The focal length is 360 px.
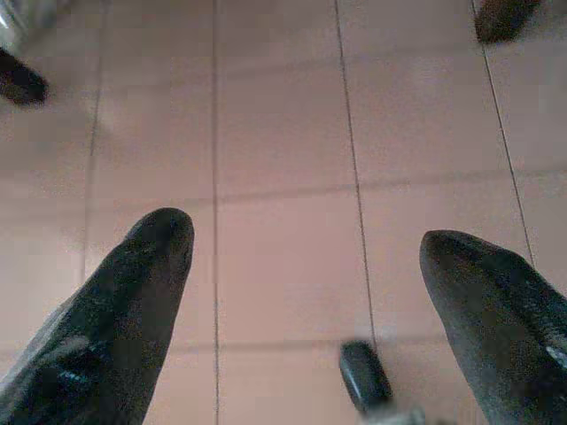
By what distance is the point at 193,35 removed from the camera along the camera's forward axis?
0.88m

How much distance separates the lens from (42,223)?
830mm

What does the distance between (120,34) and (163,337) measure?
41.12 inches

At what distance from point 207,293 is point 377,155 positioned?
44.0 cm

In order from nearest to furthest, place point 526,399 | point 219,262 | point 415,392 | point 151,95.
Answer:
1. point 526,399
2. point 415,392
3. point 219,262
4. point 151,95

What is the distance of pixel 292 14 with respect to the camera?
85.6 centimetres

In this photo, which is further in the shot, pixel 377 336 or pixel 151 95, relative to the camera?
pixel 151 95

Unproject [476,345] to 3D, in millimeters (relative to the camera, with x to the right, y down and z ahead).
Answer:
(41, 29, 77)

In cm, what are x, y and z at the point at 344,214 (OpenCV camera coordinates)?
(11.6, 0.9, 70.5)

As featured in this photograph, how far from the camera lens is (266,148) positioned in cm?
78.2

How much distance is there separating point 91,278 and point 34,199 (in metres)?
0.96

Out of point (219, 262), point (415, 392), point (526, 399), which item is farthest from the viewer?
point (219, 262)

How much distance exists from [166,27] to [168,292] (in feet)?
3.23

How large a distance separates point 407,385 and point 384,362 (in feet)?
0.17

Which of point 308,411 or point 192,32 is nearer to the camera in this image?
point 308,411

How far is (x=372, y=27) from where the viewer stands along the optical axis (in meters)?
0.82

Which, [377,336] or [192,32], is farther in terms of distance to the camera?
[192,32]

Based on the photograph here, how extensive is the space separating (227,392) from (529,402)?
27.15 inches

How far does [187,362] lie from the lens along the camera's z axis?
0.69 metres

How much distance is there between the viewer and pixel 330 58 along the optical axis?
0.81m

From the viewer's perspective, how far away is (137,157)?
828mm

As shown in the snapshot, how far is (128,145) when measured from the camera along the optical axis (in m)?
0.84

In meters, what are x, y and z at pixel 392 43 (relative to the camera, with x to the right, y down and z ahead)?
(0.245, -0.377, 0.809)
